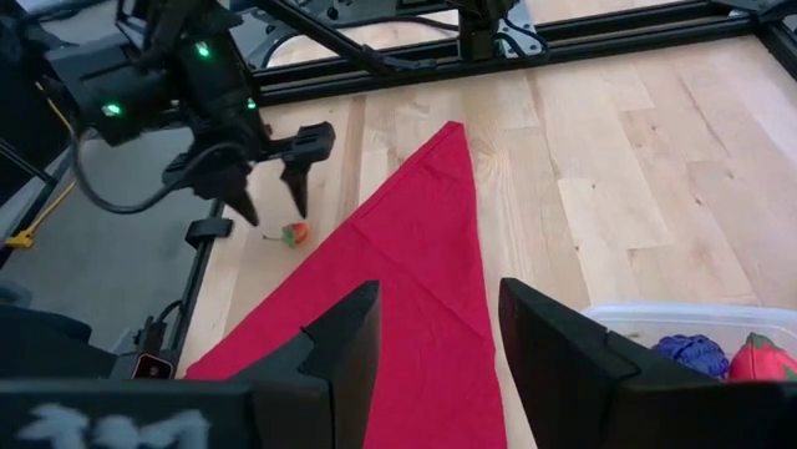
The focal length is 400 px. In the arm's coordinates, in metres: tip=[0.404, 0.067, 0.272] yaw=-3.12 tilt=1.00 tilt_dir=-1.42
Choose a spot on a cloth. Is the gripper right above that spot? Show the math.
Cloth: at (405, 242)
Going straight down, the gripper lands at: (480, 445)
Offset right in the picture ≈ -0.061 m
Offset up in the picture ≈ 0.199 m
Picture right, in the arm's axes = (cos(yaw), sin(yaw)) = (cos(-3.12), sin(-3.12)) = (-1.000, -0.022)
Picture up, in the arm's axes = (-sin(yaw), cos(yaw)) = (0.022, -1.000)
Move = offset right × picture right + offset up × picture up = -0.061 × (-1.000, -0.022) + 0.199 × (0.022, -1.000) = (0.065, -0.198) m
Goal = tip + move = (0.404, 0.067) + (0.065, -0.198) = (0.469, -0.131) m
Length of the move = √(0.065² + (-0.198)²) = 0.208 m
Lined up (within 0.02 m)? 0.208 ≥ 0.02, so no
